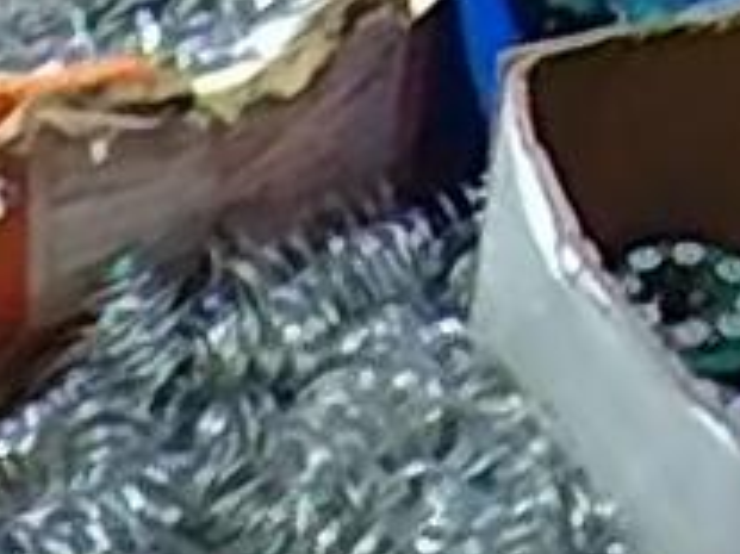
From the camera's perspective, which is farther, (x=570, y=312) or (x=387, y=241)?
(x=387, y=241)

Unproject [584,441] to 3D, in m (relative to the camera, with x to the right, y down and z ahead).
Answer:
(0.045, 0.035, 0.472)

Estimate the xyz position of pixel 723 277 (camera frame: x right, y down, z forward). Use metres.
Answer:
(0.083, 0.000, 0.524)

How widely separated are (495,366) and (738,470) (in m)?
0.10

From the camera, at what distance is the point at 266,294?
505 millimetres

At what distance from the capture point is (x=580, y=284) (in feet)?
1.46

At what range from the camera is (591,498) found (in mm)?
470

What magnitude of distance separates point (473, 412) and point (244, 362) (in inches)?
2.03

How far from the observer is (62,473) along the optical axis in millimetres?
468

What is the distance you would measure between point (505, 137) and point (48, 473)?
0.12 m

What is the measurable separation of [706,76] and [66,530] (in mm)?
176

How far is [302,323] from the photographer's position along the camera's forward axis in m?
0.50

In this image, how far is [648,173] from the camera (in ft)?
1.69

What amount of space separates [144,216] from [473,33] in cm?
8.6

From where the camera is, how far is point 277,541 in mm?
471

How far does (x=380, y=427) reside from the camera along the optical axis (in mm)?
478

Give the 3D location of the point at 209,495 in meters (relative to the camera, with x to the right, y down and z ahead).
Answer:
(-0.034, 0.046, 0.477)

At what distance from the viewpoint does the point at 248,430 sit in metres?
0.48

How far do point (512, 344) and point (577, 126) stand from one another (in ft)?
0.17
